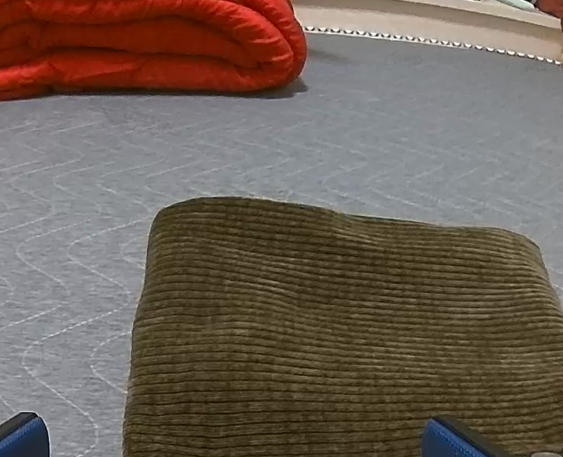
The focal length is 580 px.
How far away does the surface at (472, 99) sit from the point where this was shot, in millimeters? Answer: 1047 millimeters.
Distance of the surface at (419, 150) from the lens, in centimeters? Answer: 79.4 centimeters.
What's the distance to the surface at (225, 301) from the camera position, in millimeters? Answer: 365 millimeters.
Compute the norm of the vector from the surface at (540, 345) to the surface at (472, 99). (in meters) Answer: 0.768 meters.
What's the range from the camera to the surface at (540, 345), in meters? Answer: 0.378 meters.
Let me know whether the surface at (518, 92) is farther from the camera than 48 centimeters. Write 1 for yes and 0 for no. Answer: 1
